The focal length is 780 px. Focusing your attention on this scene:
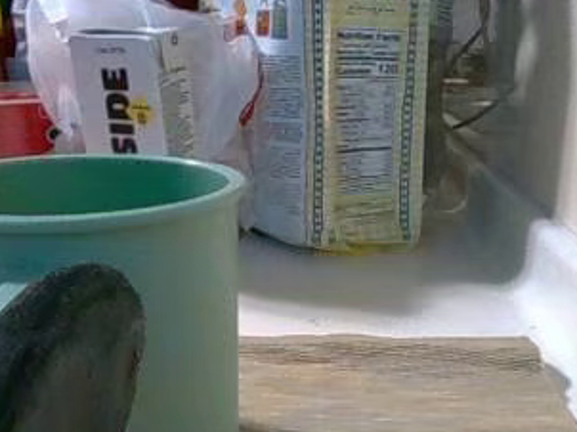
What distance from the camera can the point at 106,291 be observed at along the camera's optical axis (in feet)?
0.299

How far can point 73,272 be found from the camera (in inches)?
3.58

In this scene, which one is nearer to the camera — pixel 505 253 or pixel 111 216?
pixel 111 216

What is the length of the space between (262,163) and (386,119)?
2.71 inches

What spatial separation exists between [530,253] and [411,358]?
0.381 feet

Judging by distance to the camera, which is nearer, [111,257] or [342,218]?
[111,257]

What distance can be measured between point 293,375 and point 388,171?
0.171 meters

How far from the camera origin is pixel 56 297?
0.084m

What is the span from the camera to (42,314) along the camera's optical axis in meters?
0.080

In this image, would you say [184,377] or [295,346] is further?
[295,346]

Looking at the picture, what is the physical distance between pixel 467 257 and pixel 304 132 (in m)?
0.107

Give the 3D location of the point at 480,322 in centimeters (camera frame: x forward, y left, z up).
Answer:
(31.5, -8.0, -4.4)

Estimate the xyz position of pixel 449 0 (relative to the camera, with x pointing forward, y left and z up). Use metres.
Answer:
(0.429, -0.090, 0.118)

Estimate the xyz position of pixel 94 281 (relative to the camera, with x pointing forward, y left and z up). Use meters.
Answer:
(0.090, 0.022, -0.008)

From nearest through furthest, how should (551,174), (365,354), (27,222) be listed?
(27,222) < (365,354) < (551,174)

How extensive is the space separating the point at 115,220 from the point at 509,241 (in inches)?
11.05

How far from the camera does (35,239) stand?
0.500ft

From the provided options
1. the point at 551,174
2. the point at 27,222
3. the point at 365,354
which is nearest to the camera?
the point at 27,222

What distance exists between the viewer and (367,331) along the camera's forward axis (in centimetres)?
30.9

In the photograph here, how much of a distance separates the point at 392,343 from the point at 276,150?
0.495 ft

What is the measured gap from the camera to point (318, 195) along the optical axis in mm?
393

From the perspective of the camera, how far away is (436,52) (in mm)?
414

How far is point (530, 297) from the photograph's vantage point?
0.335 metres
